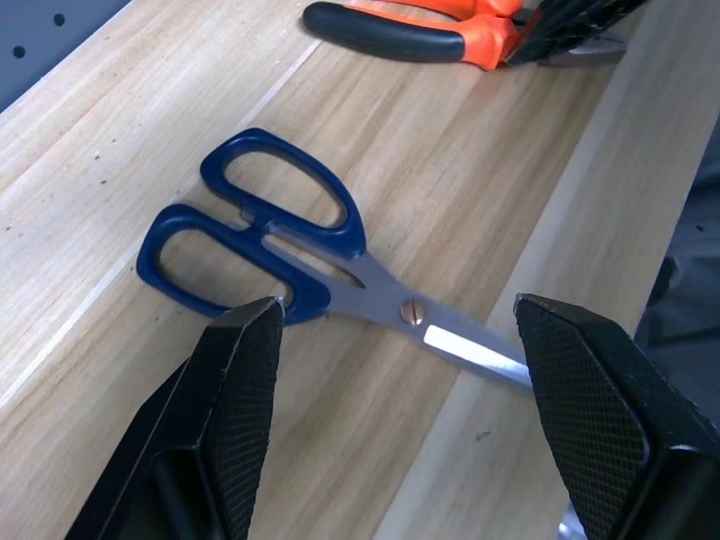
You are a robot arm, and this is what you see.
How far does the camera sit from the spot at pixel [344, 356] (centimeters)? That's 17.1 cm.
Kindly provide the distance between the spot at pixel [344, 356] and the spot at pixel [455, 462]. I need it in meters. 0.055 m
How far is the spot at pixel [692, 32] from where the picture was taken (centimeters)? It's roughly 23.8 cm from the lens.
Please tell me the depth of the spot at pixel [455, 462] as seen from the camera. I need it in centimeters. 15.8 cm.
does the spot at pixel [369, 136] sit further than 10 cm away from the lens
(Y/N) Y
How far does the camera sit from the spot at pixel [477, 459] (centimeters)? 15.9 cm from the camera.
